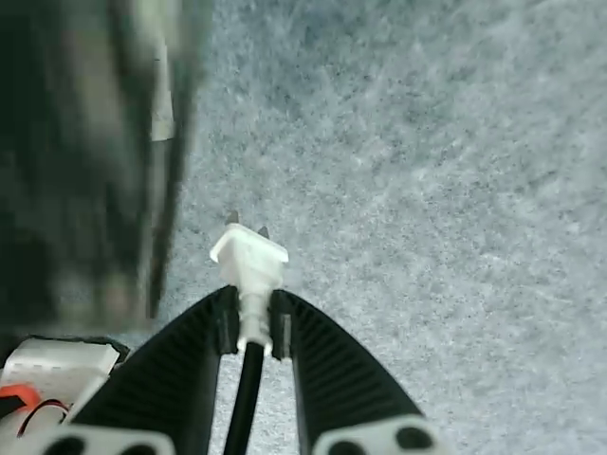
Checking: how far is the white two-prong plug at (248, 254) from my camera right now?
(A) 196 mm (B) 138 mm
(B)
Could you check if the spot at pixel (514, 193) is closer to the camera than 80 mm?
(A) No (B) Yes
(A)
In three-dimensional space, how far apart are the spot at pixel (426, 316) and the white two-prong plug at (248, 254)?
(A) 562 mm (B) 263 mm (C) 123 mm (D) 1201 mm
(C)
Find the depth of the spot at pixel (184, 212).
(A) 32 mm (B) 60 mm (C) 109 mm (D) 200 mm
(D)
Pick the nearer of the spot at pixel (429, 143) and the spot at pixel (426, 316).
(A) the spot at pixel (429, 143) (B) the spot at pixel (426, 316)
(A)
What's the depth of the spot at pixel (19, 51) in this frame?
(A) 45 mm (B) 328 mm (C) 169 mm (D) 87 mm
(C)
